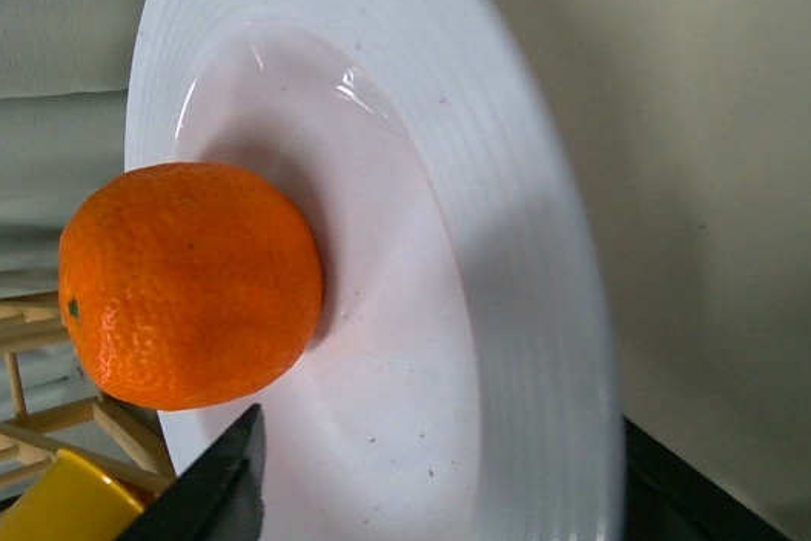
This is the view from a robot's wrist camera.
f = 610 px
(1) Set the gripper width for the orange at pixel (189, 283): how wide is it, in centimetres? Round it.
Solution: The breadth of the orange at pixel (189, 283) is about 7 cm.
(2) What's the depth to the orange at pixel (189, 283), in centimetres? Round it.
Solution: Judging by eye, the orange at pixel (189, 283) is 15 cm from the camera.
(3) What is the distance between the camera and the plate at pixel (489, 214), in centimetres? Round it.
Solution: The photo places the plate at pixel (489, 214) at a depth of 9 cm.
